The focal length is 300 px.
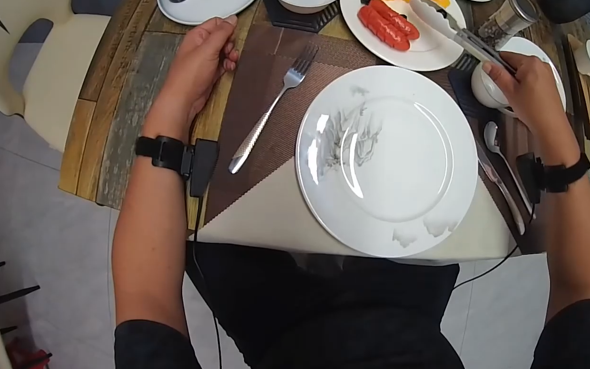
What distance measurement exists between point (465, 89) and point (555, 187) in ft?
0.72

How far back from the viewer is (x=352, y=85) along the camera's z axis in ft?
1.22

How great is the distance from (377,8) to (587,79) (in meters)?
0.60

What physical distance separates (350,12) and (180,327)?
0.49 m

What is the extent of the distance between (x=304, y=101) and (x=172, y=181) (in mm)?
194

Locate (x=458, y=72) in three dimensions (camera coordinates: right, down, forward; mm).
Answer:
(262, -180, 399)

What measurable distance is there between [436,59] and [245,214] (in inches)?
14.12

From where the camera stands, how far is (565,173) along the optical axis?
23.5 cm

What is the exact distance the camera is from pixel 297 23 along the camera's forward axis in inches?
15.51

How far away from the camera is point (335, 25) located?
15.41 inches

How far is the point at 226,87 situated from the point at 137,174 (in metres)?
0.17

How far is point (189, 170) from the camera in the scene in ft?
1.08

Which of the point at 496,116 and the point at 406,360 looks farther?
the point at 496,116

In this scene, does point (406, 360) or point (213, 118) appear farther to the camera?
point (213, 118)

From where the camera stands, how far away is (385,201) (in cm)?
35.9

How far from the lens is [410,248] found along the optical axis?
35.7 centimetres

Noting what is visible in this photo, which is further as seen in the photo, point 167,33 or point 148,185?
point 167,33

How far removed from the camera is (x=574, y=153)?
0.23 meters

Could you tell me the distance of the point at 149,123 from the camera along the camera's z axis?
0.967 ft

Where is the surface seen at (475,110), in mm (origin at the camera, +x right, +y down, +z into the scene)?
(281, -111, 388)

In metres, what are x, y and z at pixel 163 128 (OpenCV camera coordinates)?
(-0.147, -0.055, 0.297)
